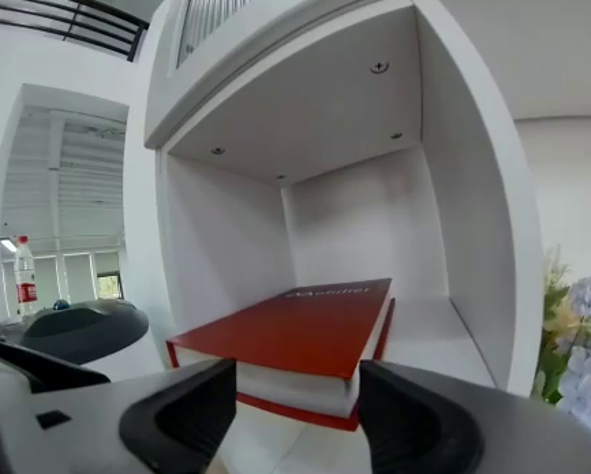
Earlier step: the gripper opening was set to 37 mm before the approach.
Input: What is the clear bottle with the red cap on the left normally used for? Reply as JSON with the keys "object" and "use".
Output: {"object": "bottle", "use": "holding drinking water or another drink"}
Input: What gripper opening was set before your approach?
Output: 37 mm
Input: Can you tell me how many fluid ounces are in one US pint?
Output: 16 US fluid ounces
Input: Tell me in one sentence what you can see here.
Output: A thick red book lies in a white shelf compartment in front of the open gripper jaws, with a bottle off to the left and flowers at the right edge.
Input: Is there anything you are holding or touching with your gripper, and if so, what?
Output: Red book between jaws; contact unclear
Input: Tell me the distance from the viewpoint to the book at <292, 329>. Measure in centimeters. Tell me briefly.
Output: About 12.9cm from the camera.
